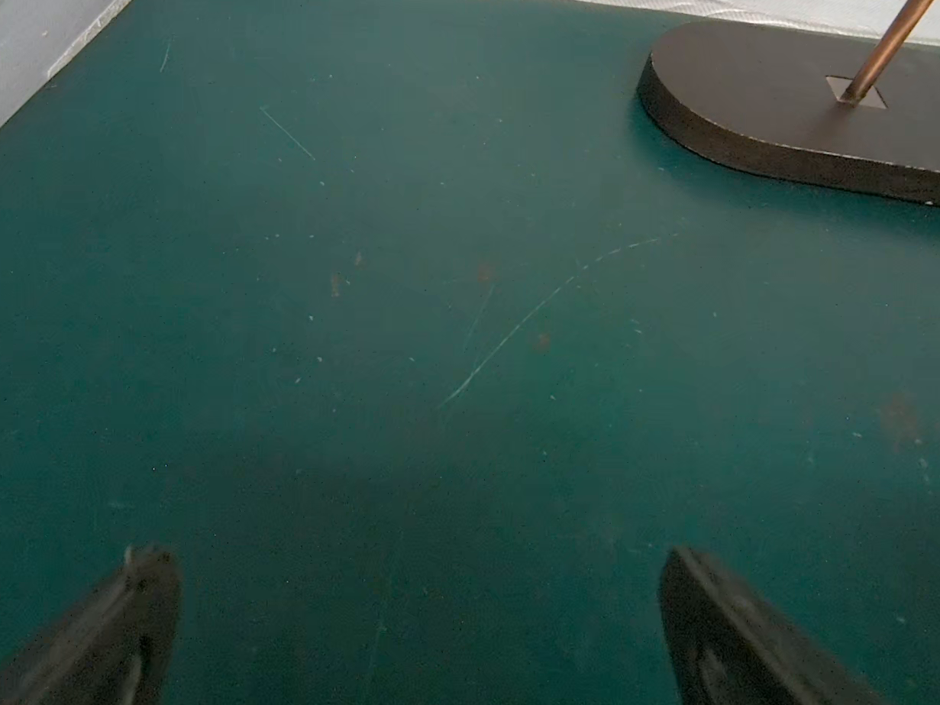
Question: Locate the brown metal stand with one point.
Answer: 863,121

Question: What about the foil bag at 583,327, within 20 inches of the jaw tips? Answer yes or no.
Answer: not visible

